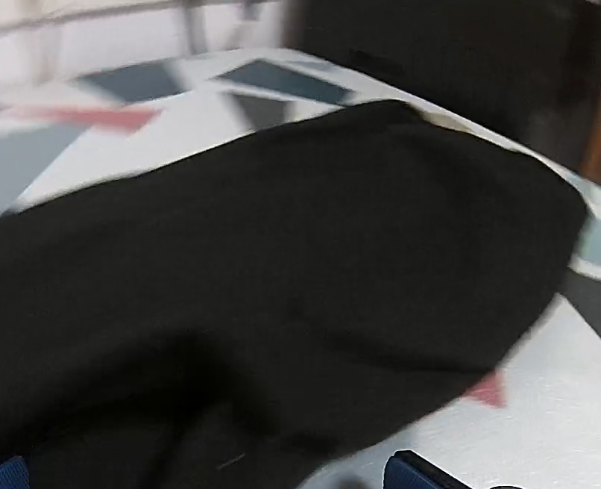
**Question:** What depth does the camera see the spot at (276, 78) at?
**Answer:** 513 mm

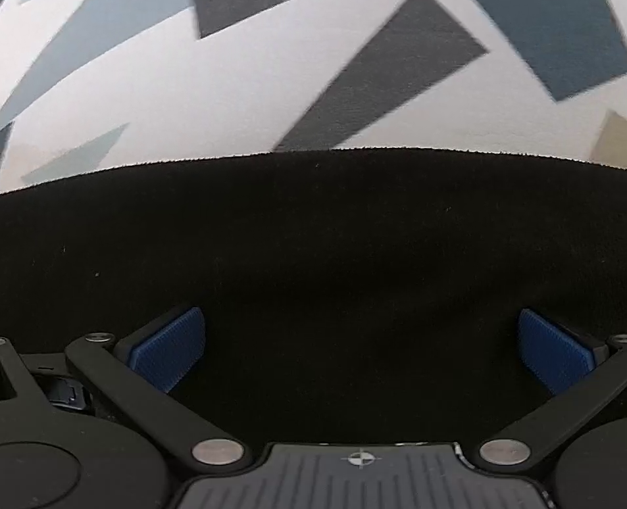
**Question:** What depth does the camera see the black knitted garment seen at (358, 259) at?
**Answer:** 143 mm

